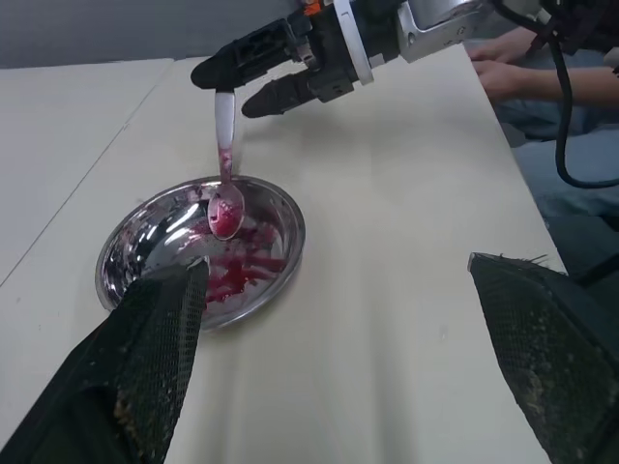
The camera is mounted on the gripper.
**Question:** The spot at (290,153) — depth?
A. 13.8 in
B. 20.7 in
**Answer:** A

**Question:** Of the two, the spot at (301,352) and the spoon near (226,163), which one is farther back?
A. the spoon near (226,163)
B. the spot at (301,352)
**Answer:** A

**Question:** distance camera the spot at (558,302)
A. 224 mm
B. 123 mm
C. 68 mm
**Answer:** C

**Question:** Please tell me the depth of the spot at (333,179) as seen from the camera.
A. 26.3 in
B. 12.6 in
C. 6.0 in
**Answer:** B

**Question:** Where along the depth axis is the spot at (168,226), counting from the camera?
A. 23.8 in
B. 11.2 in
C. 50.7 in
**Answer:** B

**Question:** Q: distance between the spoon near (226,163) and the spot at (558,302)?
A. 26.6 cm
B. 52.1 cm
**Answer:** A

